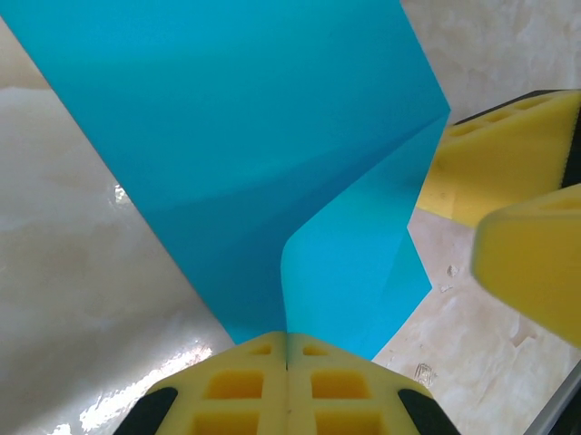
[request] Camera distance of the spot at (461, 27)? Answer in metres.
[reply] 0.187 metres
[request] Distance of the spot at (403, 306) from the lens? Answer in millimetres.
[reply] 172 millimetres
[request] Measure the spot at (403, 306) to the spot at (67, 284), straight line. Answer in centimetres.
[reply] 14.1 centimetres
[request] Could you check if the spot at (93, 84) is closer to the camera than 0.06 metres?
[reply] no
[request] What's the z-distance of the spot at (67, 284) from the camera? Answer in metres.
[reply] 0.098 metres
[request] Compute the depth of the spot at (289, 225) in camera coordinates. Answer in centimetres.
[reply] 13.7 centimetres
